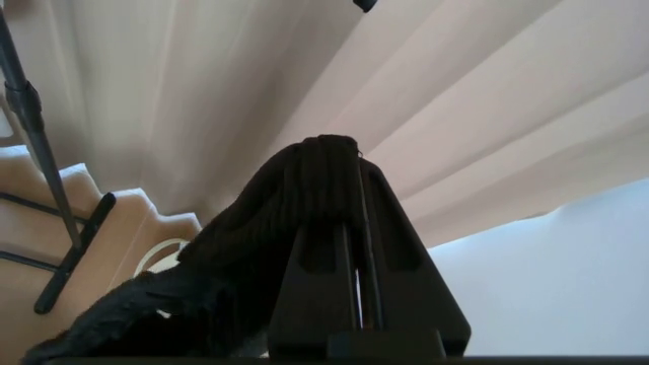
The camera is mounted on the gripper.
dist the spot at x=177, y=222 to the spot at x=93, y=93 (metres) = 0.647
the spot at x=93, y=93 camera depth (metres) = 0.696
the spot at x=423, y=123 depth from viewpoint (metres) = 0.613
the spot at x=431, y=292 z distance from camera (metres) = 0.078
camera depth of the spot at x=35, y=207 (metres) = 1.043
